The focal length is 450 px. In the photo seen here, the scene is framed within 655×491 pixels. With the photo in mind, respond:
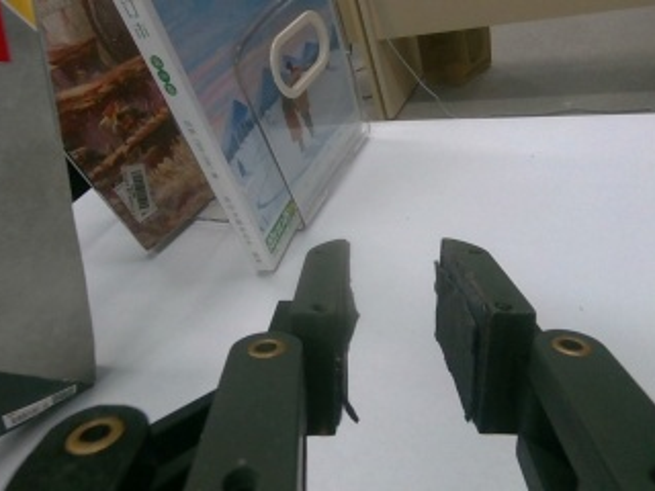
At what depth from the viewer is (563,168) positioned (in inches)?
12.41

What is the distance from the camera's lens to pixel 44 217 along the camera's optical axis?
9.30 inches

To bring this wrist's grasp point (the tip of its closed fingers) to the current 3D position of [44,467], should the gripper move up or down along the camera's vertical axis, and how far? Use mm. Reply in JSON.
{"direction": "down", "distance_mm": 17}

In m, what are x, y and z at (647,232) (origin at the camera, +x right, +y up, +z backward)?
(0.192, 0.008, -0.254)

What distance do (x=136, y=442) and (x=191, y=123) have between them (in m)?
0.22

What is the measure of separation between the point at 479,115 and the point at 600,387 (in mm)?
1768

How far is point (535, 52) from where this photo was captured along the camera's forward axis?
1.91 metres

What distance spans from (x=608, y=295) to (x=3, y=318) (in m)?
0.32

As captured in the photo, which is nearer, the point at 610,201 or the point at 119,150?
the point at 610,201

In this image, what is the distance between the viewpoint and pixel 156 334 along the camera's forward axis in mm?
323

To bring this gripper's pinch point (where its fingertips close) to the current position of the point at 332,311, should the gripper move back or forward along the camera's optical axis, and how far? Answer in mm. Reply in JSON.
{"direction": "back", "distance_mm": 37}

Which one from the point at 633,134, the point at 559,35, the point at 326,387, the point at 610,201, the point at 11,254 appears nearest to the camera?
the point at 326,387

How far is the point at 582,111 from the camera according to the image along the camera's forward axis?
1496 millimetres

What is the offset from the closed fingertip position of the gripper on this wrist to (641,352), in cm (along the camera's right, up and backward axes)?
(13.8, -4.4, -9.5)

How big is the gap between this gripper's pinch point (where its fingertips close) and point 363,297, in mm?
178

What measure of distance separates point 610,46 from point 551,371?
2209mm

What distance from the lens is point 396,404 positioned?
22.8 cm

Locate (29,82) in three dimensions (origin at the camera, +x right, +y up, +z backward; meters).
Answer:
(-0.133, 0.073, -0.206)

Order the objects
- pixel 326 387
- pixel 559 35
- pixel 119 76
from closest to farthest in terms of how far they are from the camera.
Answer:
pixel 326 387 → pixel 119 76 → pixel 559 35

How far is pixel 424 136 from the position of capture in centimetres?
40.5

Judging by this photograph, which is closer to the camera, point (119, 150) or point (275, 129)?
point (275, 129)

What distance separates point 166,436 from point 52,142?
0.688 feet

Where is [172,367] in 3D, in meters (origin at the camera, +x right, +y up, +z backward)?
(-0.100, -0.080, -0.295)

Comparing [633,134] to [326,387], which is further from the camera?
[633,134]

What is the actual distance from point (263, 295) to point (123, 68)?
0.700ft

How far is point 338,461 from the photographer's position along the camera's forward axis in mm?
216

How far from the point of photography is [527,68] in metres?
1.82
